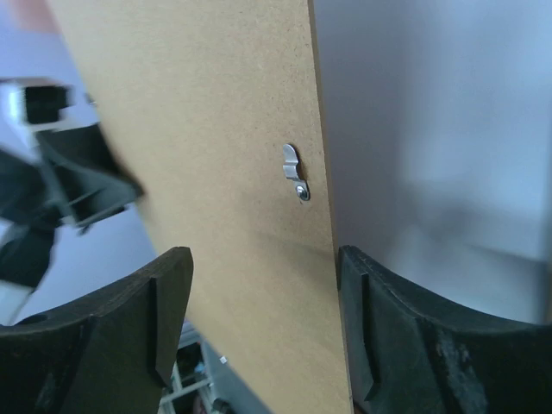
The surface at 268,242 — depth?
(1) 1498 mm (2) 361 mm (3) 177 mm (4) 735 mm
3
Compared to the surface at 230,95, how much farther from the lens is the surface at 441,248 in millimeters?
26 mm
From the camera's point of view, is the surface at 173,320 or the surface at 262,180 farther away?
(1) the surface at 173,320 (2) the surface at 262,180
2
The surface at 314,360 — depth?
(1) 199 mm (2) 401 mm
1
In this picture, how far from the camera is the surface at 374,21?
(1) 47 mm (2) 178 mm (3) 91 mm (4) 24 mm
2
